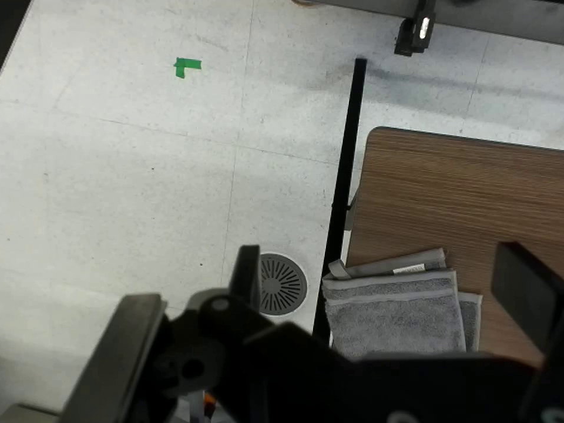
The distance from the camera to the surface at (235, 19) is 1193 mm.
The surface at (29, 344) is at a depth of 1719 mm.
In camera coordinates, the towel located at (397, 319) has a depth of 573 mm.
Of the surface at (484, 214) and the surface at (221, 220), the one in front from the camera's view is the surface at (484, 214).
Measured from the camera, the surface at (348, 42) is 1161 mm away.
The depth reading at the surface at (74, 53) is 1304 mm.
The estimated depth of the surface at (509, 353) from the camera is 561 mm.
